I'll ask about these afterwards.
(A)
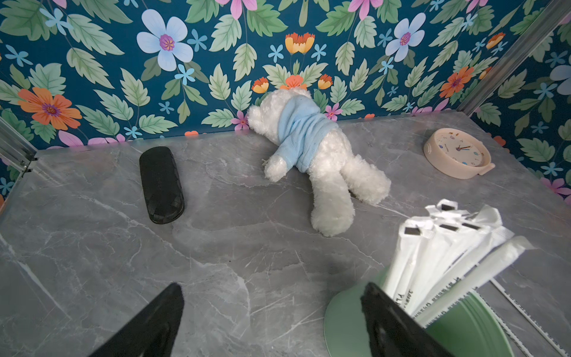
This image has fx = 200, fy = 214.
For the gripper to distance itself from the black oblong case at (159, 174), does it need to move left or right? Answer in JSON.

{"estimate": "right"}

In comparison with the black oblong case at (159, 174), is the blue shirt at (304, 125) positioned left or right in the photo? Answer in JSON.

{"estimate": "right"}

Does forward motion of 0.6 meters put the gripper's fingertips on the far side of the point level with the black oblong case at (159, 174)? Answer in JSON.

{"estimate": true}

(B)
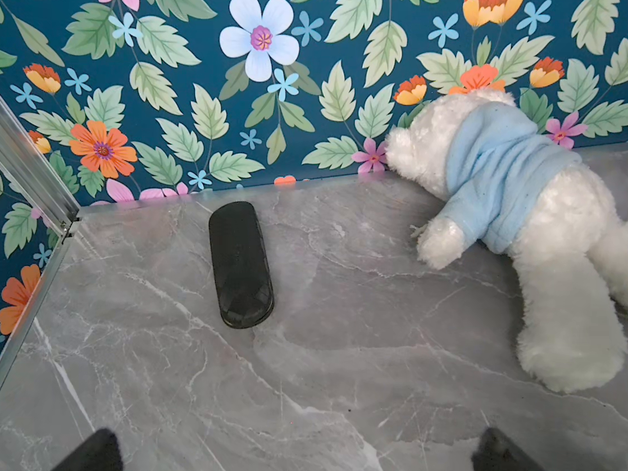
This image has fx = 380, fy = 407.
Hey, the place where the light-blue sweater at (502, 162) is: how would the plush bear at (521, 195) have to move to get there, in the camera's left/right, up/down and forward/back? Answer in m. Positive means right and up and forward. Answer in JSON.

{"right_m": -0.008, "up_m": 0.030, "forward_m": 0.016}

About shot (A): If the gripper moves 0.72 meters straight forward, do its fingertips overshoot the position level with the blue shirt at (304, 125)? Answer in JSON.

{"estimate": true}

